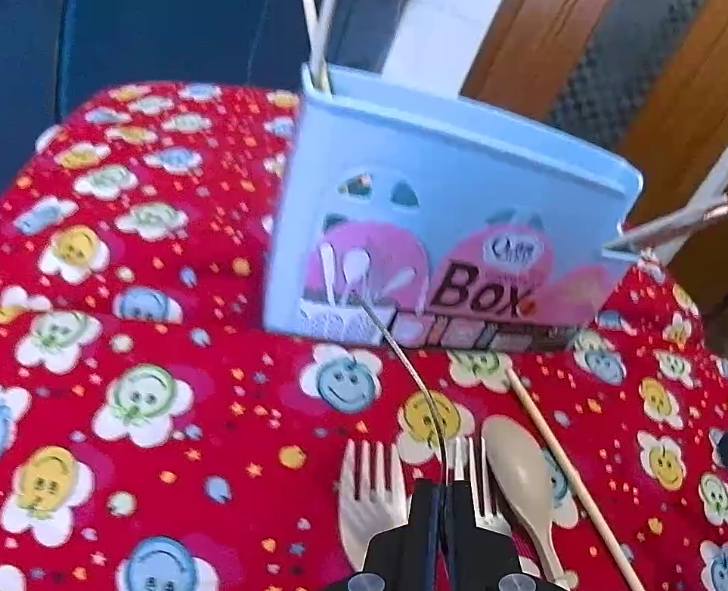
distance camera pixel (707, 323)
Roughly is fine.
Pixel (707, 323) sits 59 centimeters from the camera.
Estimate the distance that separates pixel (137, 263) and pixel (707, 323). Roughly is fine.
The real-world distance between pixel (137, 263) and pixel (707, 323) is approximately 75 centimeters.
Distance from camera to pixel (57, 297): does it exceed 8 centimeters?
yes
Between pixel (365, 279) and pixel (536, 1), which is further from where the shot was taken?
Between pixel (365, 279) and pixel (536, 1), the one that lies farther from the camera is pixel (536, 1).
